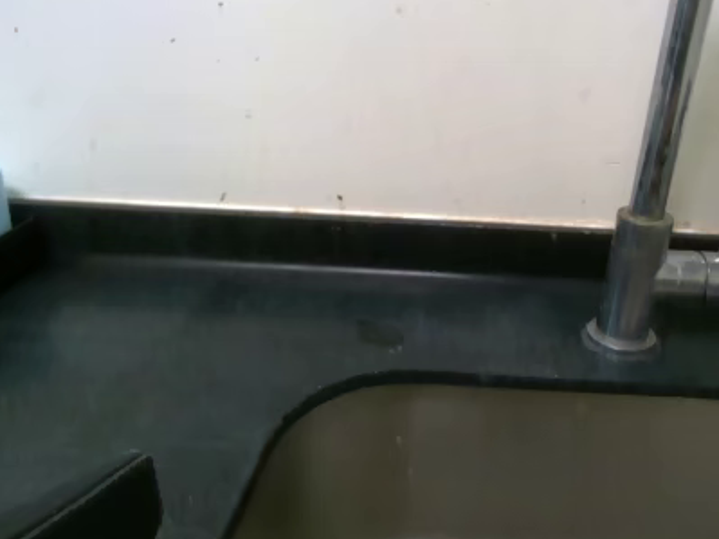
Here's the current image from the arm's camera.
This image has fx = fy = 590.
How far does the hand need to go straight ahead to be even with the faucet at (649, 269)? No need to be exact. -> 26 cm forward.
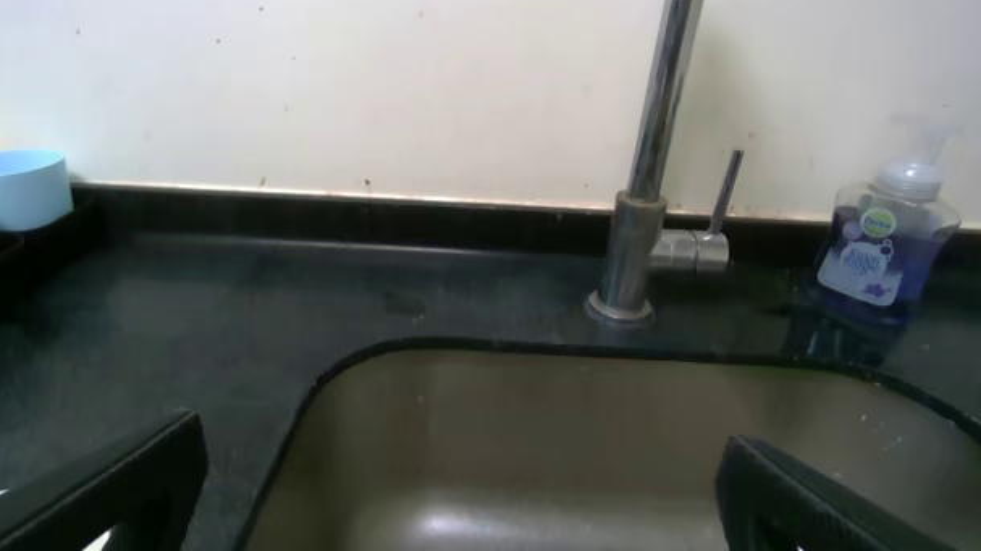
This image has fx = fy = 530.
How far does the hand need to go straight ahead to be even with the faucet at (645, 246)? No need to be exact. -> 26 cm forward.
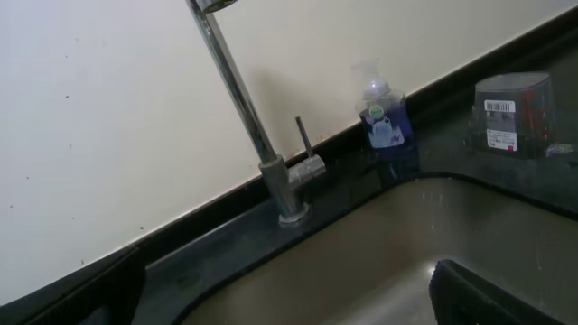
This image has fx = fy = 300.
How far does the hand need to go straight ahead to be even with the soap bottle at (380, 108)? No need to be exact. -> 37 cm forward.
